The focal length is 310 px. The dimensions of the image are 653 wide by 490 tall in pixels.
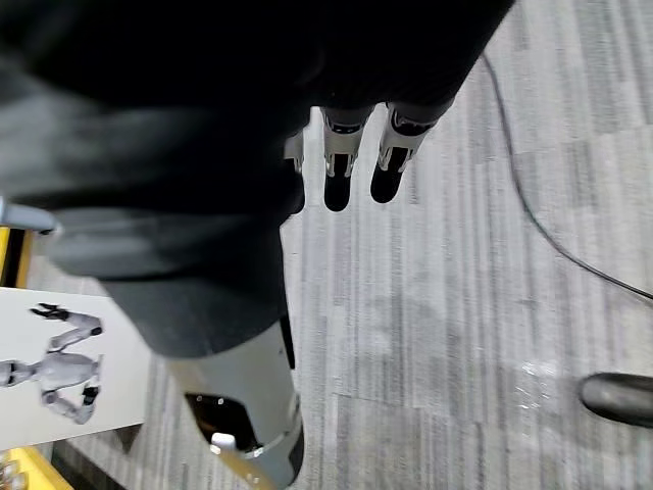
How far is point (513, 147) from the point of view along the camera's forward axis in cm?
55.9

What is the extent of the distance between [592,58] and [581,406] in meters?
0.579

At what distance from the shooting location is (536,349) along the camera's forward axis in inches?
19.22

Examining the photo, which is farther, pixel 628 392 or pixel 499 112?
pixel 499 112

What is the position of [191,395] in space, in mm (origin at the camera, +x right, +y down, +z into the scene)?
(-27, 29, 65)

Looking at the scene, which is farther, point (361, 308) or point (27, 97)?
point (361, 308)

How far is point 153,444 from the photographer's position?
100.9cm

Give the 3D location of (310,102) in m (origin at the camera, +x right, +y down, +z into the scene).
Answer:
(-0.001, -0.031, 0.062)

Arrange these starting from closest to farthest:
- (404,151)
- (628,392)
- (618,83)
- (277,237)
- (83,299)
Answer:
(277,237) < (404,151) < (628,392) < (618,83) < (83,299)

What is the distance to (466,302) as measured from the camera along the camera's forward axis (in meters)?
0.545

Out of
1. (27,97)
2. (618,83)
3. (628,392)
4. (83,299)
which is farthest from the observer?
(83,299)

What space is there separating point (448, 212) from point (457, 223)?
1.08 inches

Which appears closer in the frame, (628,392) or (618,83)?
(628,392)

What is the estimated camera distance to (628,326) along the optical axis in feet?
1.427

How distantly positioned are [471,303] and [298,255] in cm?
40.6

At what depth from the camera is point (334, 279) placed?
703 mm

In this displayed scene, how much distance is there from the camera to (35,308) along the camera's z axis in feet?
2.882

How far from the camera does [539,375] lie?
18.98 inches

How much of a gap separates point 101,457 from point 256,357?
1.568 metres

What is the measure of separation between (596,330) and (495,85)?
469mm

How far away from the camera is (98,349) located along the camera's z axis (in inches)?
39.50

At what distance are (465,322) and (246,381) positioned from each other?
21.95 inches

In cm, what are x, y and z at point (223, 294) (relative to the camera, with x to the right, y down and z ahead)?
(-1.7, 0.7, 5.7)
